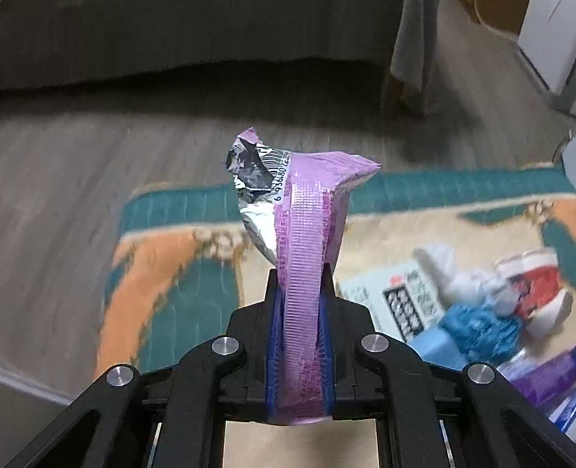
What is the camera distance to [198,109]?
0.79 metres

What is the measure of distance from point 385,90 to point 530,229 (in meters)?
0.52

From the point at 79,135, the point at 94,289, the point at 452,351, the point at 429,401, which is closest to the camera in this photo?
the point at 429,401

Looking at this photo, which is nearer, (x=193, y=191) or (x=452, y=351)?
(x=452, y=351)

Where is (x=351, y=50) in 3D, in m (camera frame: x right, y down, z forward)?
(0.129, -0.372, 0.624)

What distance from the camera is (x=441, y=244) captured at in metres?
0.30

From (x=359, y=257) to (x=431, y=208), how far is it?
0.296ft

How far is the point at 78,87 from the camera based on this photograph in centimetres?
89.1

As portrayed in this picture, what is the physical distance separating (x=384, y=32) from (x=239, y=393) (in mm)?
692

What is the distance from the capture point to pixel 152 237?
0.989 feet

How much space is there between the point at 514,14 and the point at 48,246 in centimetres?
188.7

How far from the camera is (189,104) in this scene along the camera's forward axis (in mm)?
804

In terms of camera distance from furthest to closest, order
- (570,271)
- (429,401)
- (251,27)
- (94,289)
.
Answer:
(251,27) > (94,289) > (570,271) > (429,401)

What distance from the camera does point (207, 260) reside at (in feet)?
0.96

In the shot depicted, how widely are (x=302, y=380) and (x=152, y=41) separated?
2.736ft

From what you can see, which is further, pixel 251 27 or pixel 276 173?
pixel 251 27

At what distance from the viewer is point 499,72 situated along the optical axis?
0.93 metres

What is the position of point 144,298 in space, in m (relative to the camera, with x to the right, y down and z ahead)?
(-0.121, 0.056, 0.272)

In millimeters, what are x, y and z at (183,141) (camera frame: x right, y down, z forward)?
(-235, -203, 730)

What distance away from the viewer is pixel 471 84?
86.7 centimetres

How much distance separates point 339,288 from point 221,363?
7.76 inches

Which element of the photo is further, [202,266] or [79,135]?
[79,135]

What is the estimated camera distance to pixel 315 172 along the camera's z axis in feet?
0.38
